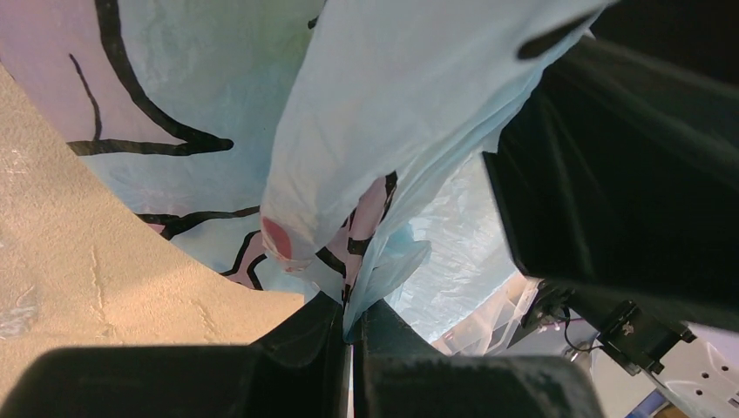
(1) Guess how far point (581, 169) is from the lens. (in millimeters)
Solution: 92
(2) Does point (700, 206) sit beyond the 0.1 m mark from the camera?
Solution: no
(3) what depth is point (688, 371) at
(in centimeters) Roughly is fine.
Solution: 39
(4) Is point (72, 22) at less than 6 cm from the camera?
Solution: no
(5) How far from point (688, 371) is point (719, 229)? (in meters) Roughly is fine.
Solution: 0.44
